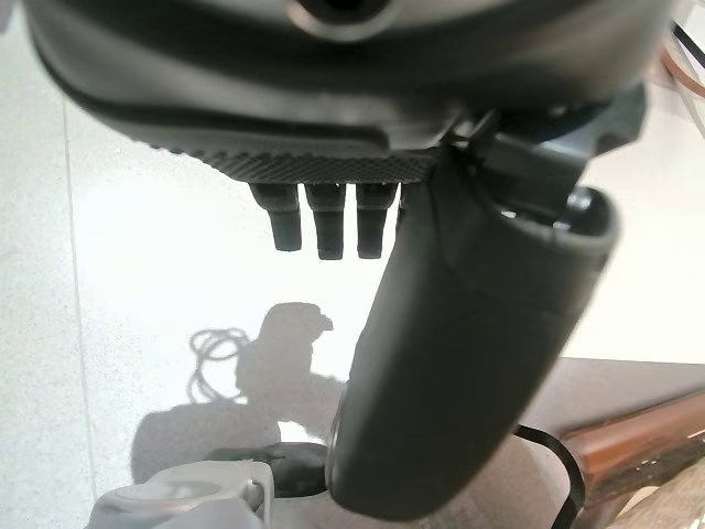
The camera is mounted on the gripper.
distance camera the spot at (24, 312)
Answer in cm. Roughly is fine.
48 cm
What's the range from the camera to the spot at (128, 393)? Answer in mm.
483 mm
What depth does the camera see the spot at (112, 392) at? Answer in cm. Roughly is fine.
48 cm
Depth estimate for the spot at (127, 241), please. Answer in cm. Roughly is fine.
54 cm
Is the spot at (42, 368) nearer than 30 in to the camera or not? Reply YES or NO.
YES
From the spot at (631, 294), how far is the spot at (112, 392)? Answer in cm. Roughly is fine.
112 cm
